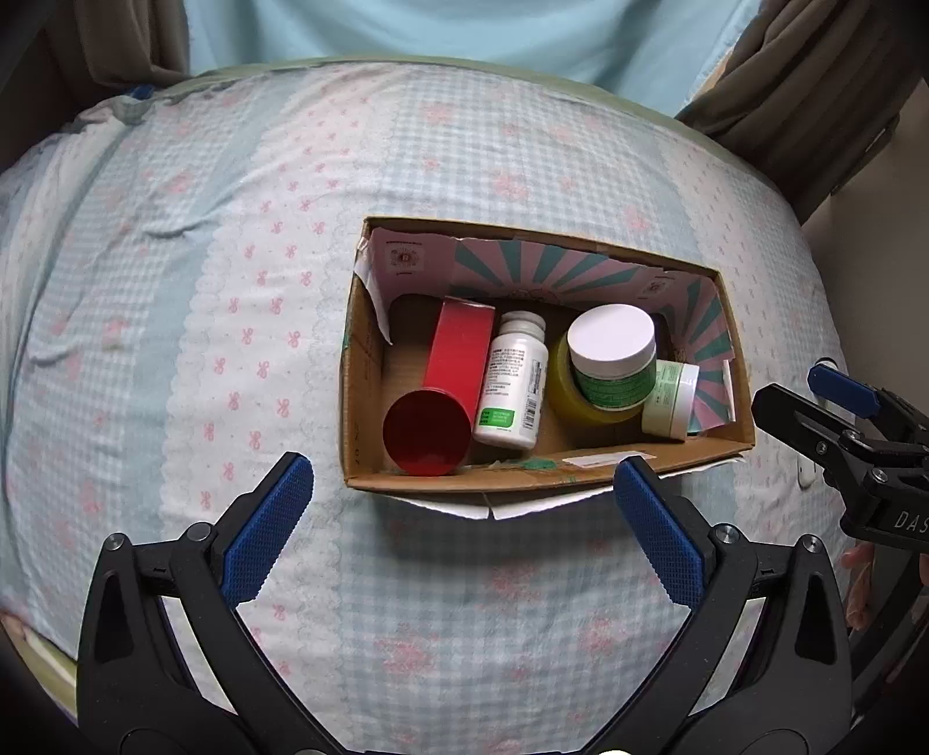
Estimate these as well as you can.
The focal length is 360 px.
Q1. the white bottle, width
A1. 4.6 cm

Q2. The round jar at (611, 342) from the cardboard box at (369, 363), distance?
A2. 17.0 cm

